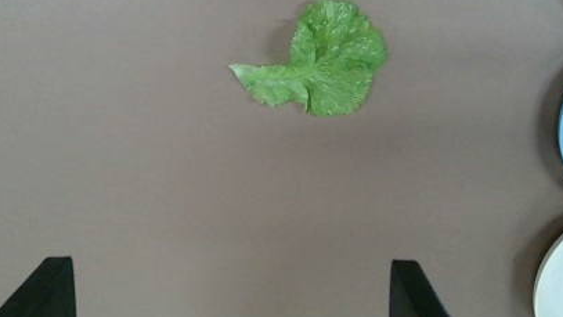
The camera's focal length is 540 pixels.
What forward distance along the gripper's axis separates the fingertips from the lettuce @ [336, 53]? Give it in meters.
Approximately 0.432 m.
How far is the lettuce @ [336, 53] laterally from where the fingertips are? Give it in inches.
Something like 3.4 in to the right.
